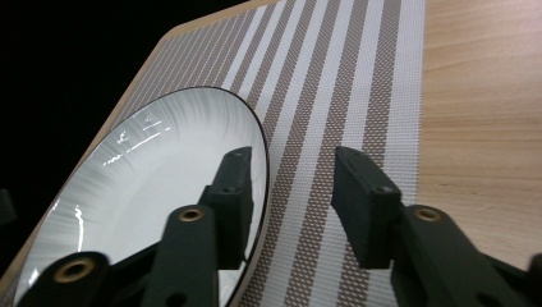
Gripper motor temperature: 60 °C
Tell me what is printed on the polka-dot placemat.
The placemat has stripes, not polka dots.
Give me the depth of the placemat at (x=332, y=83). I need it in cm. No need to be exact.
The range from the camera to the placemat at (x=332, y=83) is 18 cm.
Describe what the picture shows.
A white plate with a dark rim sits on a striped placemat on a wooden table, with a black two-fingered gripper in the foreground.
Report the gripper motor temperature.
60 °C
